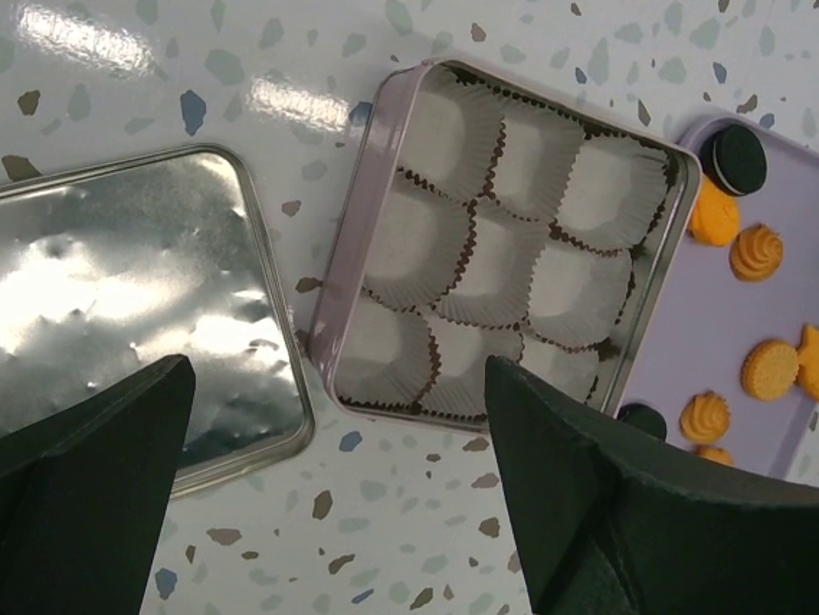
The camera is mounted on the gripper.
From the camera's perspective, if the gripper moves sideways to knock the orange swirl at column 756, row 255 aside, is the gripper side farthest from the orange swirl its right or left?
left
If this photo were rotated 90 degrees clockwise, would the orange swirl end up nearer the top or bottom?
bottom
